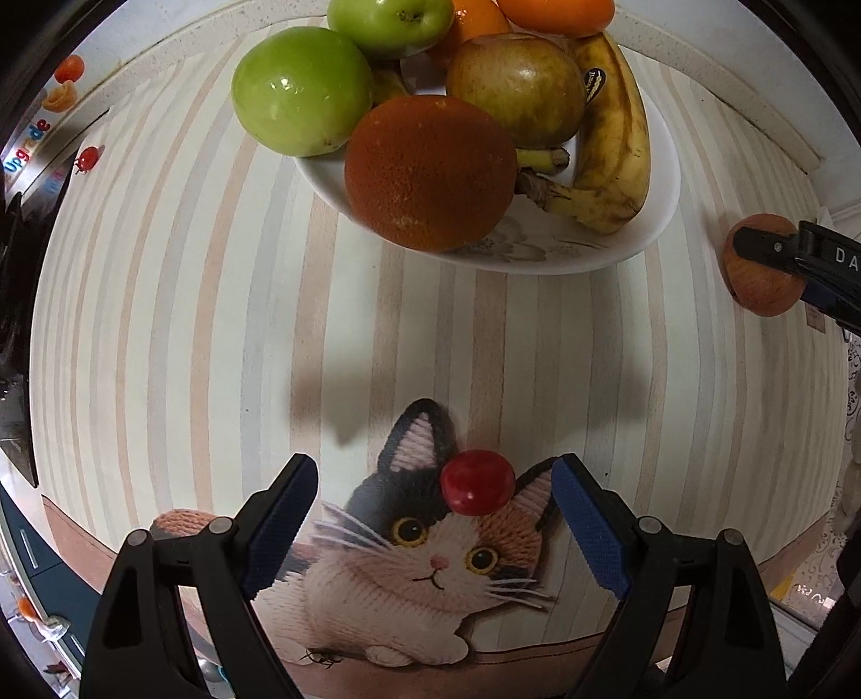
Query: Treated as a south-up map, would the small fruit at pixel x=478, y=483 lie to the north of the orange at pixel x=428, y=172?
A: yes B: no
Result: A
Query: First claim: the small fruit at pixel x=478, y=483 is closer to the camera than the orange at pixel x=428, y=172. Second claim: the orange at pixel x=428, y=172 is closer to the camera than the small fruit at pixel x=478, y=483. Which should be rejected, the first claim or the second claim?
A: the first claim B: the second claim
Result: A
